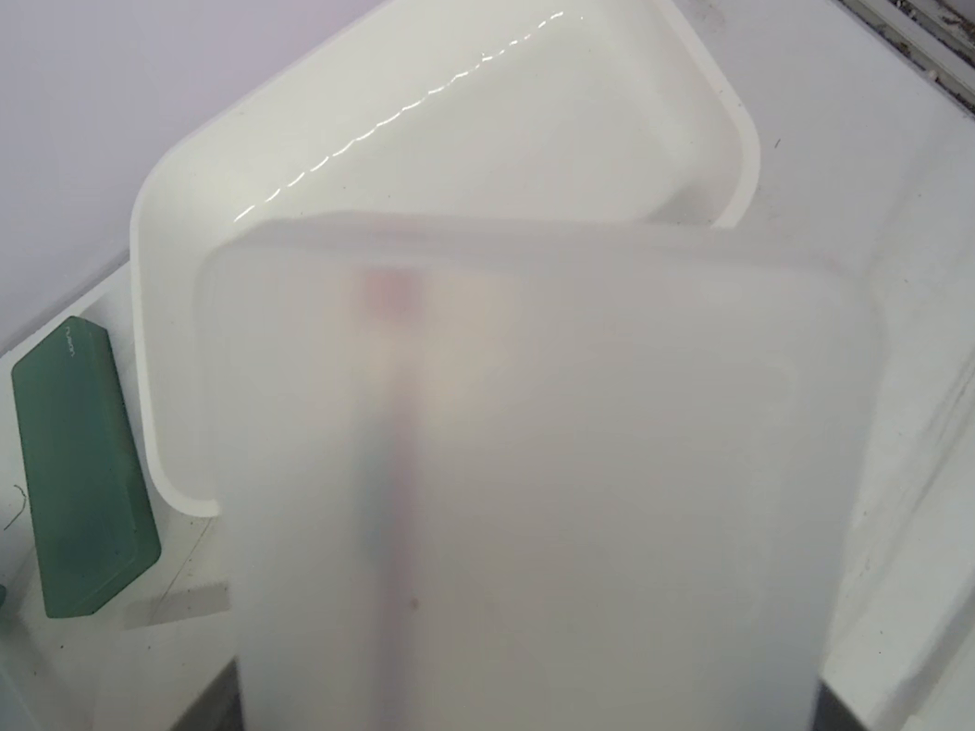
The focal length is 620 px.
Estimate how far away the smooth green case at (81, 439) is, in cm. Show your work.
Real size: about 20.0 cm
Opposite edges: (65, 319), (105, 603)
Size in the image = sqrt((105 - 65)^2 + (603 - 319)^2) = 287 px
Distance from the camera = focal length * real size / size in the image = 620 * 20.0 / 287 = 43.2 cm
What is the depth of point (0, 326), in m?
0.548
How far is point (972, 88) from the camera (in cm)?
34.0
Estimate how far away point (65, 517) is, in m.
0.413
